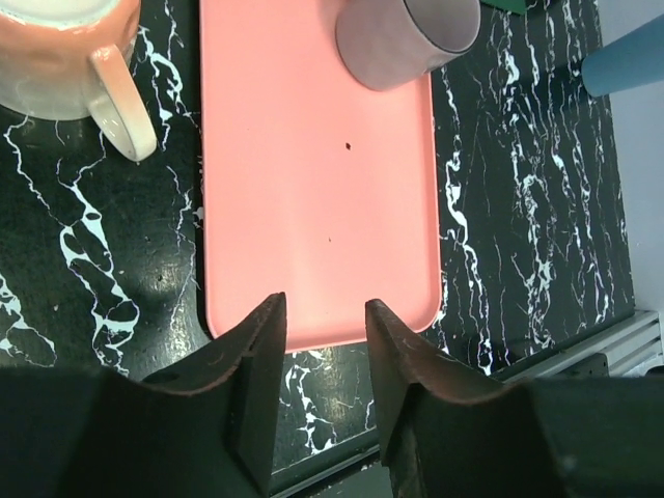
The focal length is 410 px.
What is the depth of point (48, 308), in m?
0.23
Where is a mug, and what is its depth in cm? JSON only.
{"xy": [392, 42], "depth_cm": 29.9}
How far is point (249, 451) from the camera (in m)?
0.08
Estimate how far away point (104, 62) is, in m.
0.18
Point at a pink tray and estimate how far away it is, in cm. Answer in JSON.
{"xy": [322, 204], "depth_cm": 33.0}
